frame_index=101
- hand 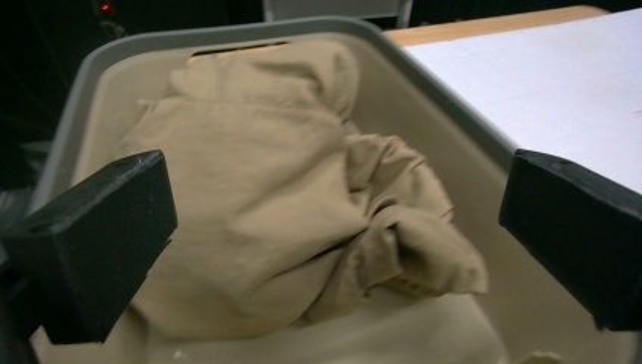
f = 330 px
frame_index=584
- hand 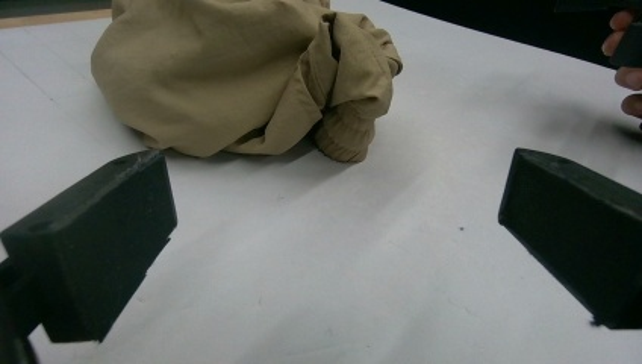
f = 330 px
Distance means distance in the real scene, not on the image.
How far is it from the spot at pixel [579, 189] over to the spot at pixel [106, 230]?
Approx. 9 cm
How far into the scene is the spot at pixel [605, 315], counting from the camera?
Approx. 6 cm
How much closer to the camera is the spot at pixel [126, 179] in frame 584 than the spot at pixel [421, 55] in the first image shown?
39 cm
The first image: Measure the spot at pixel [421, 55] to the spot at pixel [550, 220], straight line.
Approx. 43 cm
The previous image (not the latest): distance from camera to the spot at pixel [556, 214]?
Approx. 7 cm
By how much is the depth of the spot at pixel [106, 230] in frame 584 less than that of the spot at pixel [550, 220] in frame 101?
2 cm
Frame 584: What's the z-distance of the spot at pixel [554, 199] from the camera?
Approx. 7 cm
